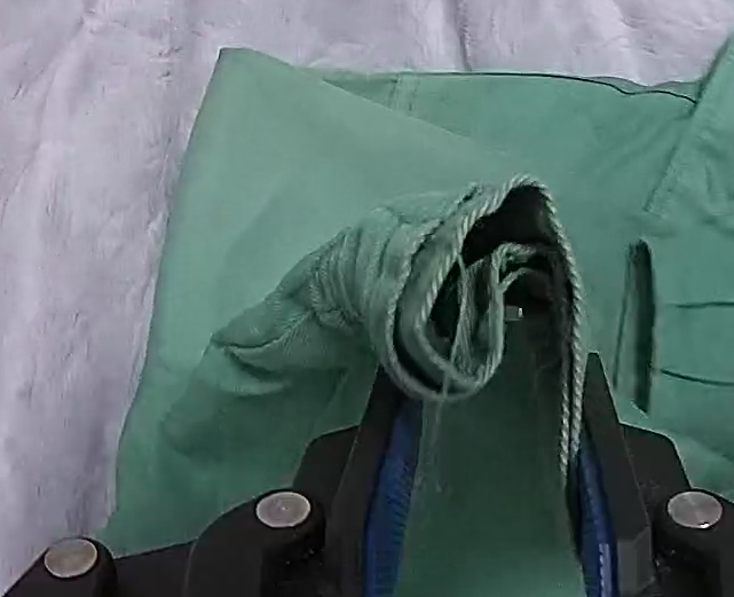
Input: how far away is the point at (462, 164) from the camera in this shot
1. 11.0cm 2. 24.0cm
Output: 2
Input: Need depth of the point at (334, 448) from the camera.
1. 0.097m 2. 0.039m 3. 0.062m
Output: 1
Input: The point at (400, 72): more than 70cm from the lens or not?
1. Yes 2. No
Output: 2
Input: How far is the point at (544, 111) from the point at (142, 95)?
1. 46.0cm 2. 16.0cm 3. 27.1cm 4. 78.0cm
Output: 2
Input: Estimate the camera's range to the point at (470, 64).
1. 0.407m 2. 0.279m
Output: 2
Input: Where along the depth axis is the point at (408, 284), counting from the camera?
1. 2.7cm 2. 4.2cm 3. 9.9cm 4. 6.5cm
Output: 3
